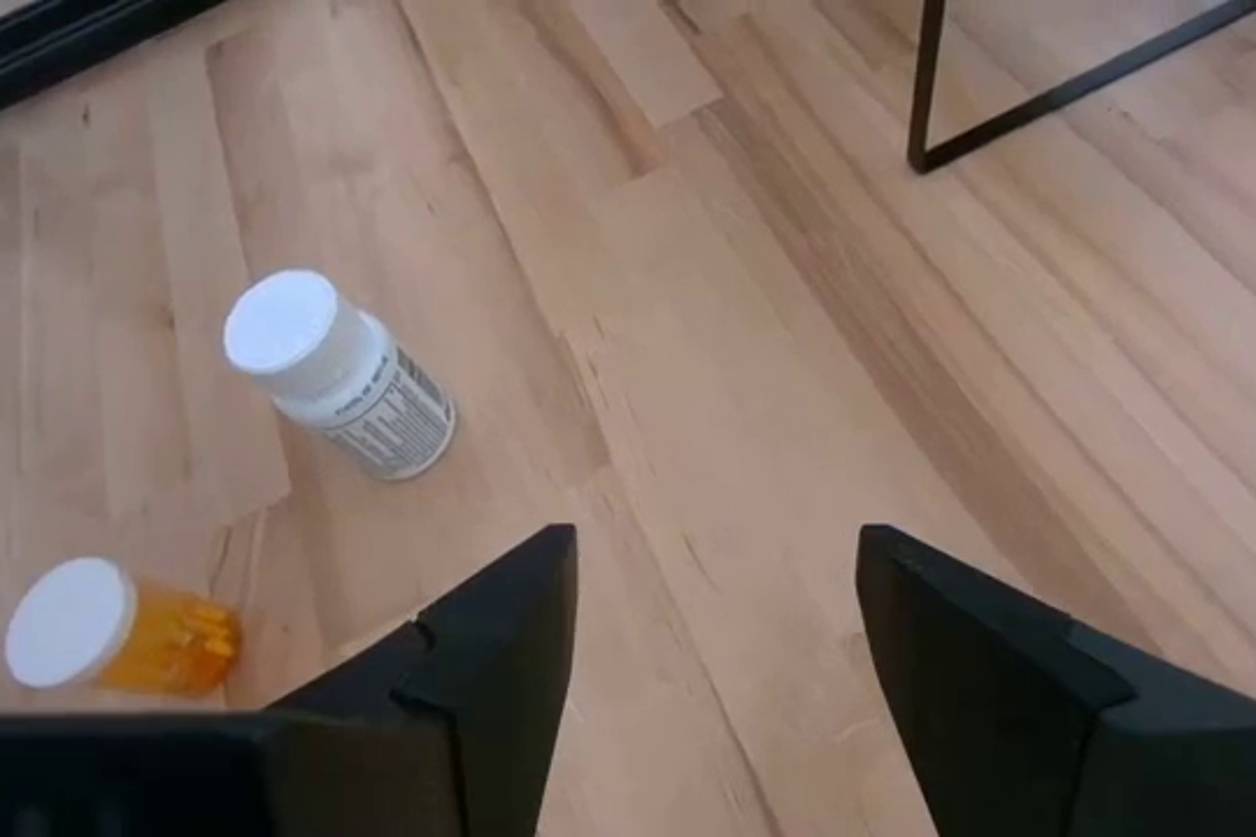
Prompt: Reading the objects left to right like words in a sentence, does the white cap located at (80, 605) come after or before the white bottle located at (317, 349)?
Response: before

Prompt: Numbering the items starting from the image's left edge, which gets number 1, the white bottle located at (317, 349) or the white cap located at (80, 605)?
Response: the white cap

